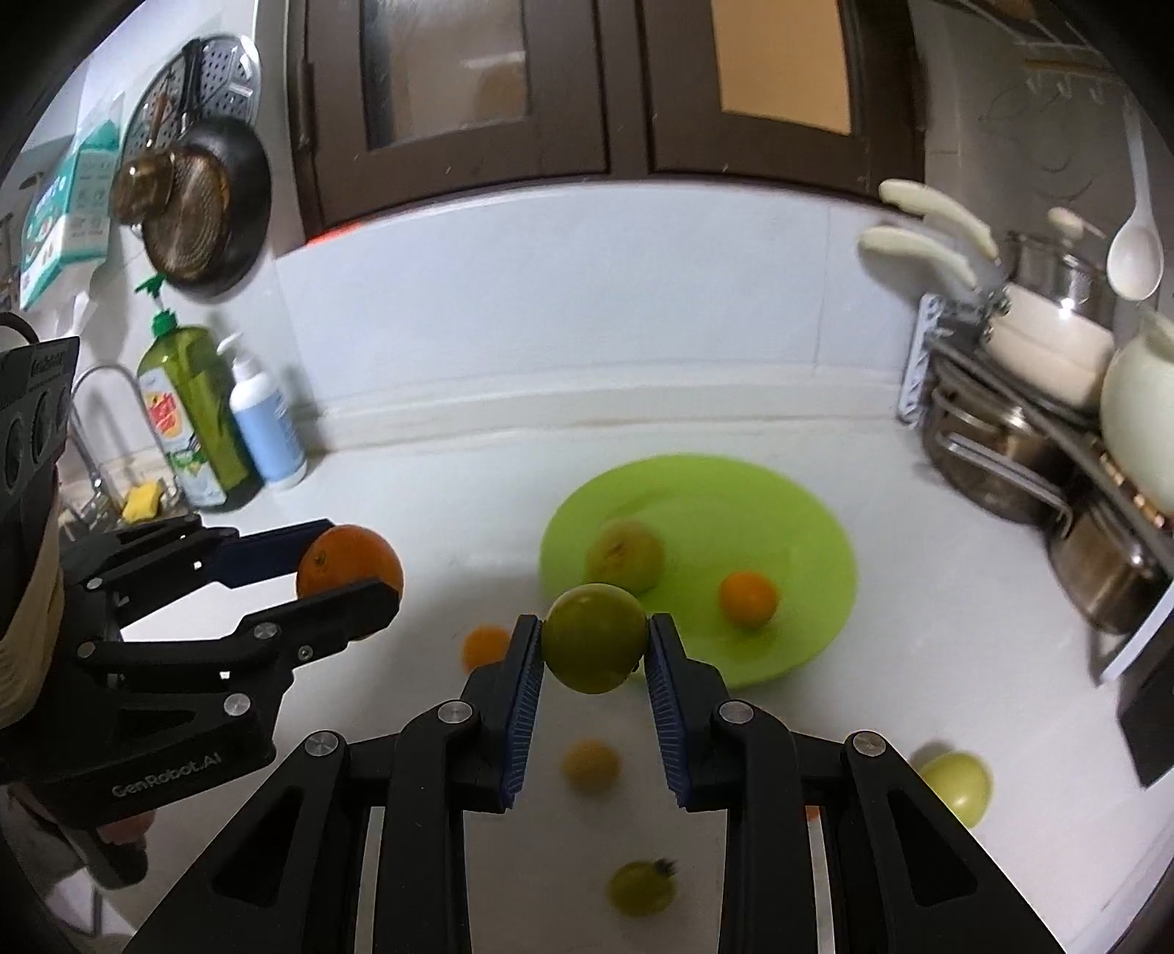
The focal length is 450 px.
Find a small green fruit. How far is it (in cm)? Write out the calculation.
Location: (625, 558)
Edge pixels: (591, 544), (664, 565)
Size in pixels = sqrt((664 - 591)^2 + (565 - 544)^2) = 76 px
True size ≈ 4.7 cm
Depth = focal length * true size / size in pixels = 450 * 4.7 / 76 = 27.8 cm
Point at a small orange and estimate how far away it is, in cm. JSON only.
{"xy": [748, 597], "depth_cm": 25.0}
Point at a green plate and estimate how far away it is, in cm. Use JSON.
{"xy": [723, 514], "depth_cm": 34.5}
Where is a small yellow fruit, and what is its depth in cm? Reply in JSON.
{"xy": [588, 763], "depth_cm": 19.0}
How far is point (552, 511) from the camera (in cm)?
37.1
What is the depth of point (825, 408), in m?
0.461
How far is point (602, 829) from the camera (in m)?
0.178
